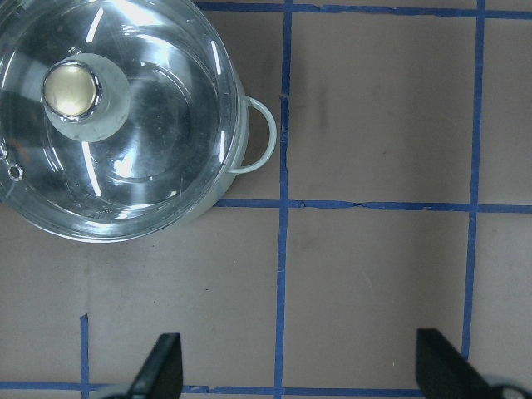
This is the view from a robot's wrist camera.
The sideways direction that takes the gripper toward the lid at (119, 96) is left.
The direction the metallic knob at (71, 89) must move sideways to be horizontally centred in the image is right.
